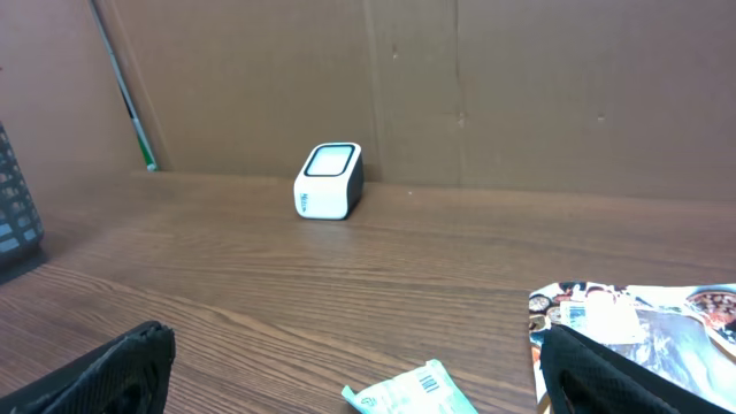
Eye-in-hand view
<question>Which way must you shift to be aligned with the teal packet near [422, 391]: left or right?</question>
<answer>My answer: right.</answer>
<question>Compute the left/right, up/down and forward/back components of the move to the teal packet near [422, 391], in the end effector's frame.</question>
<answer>It's 4.1 cm right, 16.1 cm down and 11.5 cm forward in the gripper's frame.</answer>
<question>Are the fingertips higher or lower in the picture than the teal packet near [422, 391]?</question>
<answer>In the picture, the fingertips appear higher than the teal packet near [422, 391].</answer>
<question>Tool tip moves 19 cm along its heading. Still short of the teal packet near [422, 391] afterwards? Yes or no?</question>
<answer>No</answer>
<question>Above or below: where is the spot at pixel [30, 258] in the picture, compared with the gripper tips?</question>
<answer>In the picture, the spot at pixel [30, 258] is above the gripper tips.</answer>
